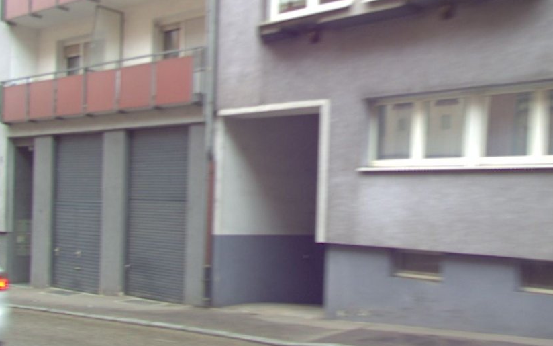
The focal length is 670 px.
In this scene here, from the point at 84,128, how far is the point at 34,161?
2510 mm

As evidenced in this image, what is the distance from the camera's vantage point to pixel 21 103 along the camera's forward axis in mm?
18935

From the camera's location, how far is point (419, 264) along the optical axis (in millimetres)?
10593

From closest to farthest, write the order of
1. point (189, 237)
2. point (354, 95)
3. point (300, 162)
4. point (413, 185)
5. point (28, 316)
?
1. point (28, 316)
2. point (413, 185)
3. point (354, 95)
4. point (189, 237)
5. point (300, 162)

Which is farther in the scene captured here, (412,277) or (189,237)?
(189,237)

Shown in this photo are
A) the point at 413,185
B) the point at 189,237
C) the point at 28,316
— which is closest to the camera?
the point at 28,316

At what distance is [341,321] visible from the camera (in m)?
11.3

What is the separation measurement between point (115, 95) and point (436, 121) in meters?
8.13

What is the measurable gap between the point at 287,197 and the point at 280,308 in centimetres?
291

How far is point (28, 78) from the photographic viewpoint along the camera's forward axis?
18.7 metres

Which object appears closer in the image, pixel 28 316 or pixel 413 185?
pixel 28 316

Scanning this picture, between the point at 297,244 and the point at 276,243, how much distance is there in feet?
2.38

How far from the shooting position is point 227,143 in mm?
13944

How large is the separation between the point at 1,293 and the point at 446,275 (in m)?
6.27

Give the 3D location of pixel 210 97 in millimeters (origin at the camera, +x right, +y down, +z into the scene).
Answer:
(-1300, -1462, 13890)

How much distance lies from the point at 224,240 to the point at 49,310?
6.65 meters

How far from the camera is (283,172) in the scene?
1514cm

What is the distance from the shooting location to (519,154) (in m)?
9.78

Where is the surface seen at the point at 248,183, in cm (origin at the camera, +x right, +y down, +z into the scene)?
(-56, 23, 1434)

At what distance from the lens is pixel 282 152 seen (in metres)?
15.2

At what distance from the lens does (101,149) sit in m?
17.1

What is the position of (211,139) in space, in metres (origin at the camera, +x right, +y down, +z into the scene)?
(-1.29, -0.65, 13.83)

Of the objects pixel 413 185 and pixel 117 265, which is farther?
pixel 117 265
